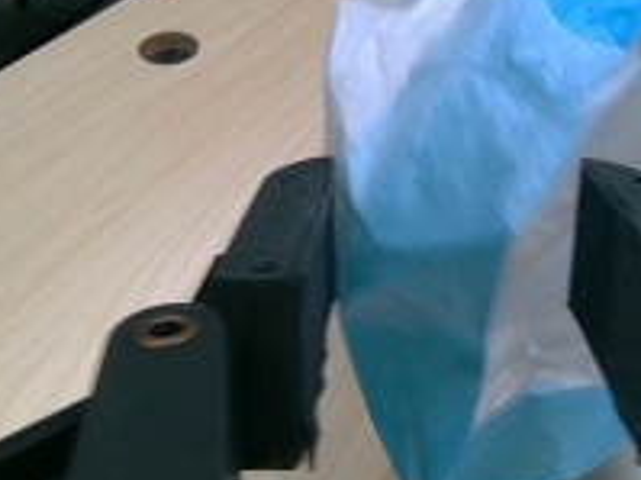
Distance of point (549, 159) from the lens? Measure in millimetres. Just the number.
92
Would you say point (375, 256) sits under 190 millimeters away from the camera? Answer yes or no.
Yes
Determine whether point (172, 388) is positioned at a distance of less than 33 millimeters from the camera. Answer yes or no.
No
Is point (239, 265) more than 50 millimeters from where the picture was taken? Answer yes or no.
Yes
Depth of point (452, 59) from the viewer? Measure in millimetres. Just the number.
95
